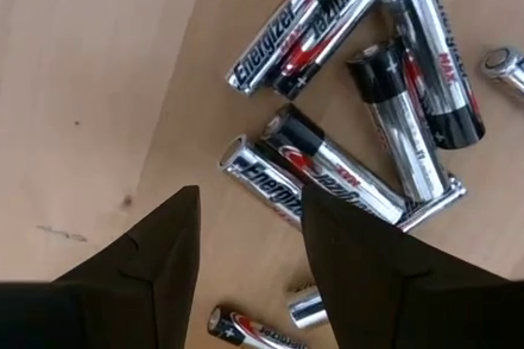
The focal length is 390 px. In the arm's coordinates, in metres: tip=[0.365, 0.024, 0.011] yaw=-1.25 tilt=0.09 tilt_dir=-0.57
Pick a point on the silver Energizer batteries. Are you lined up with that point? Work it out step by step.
Silver Energizer batteries: at (402, 126)
Where the gripper would land: (253, 200)
Offset right in the image: about 0.042 m
Offset up in the image: about 0.022 m
Image right, in the arm's axes = (cos(yaw), sin(yaw)) = (cos(-1.25), sin(-1.25)) = (0.315, -0.949)
Image up, in the arm's axes = (-sin(yaw), cos(yaw)) = (0.949, 0.315)
Move = offset right * image right + offset up * image up = 0.042 * (0.315, -0.949) + 0.022 * (0.949, 0.315) = (0.034, -0.033) m
New position = tip + move = (0.365, 0.024) + (0.034, -0.033) = (0.399, -0.009) m
Length of the move = sqrt(0.034^2 + (-0.033)^2) = 0.047 m
Lined up (within 0.02 m)? 0.047 >= 0.02, so no
